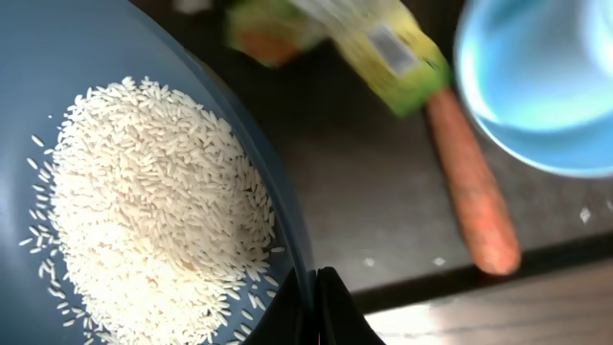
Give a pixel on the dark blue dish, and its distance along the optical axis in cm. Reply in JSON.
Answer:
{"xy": [39, 57], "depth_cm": 12.1}

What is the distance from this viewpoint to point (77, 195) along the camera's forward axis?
0.452 feet

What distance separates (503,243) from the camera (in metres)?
0.179

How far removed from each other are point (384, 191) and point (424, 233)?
0.039 m

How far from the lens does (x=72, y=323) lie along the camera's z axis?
143mm

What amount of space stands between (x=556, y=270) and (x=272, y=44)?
0.769ft

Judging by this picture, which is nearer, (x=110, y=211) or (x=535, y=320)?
(x=110, y=211)

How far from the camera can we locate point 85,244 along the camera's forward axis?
0.461 feet

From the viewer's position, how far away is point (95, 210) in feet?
0.447

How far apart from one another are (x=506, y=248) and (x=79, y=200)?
223 millimetres

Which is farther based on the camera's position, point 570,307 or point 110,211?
point 570,307

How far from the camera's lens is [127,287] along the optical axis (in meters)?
0.138

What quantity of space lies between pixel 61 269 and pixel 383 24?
0.213m

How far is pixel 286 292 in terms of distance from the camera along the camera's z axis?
7.6cm

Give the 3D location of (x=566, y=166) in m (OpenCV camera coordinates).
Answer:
(0.131, -0.004, 0.157)

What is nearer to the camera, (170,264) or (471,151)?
(170,264)

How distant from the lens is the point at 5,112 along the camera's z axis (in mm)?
132

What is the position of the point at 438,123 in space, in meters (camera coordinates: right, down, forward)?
(0.080, -0.031, 0.192)
